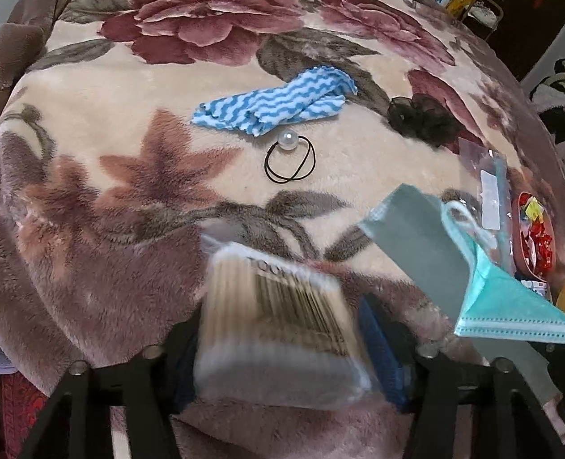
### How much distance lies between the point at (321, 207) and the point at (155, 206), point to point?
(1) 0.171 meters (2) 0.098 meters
1

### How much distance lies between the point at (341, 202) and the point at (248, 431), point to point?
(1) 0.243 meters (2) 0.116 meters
1

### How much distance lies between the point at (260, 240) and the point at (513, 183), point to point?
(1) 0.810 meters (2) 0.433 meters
2

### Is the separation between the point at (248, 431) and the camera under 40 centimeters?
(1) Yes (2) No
1

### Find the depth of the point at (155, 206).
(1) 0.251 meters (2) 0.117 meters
1

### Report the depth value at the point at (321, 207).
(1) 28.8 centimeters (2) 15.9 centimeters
1

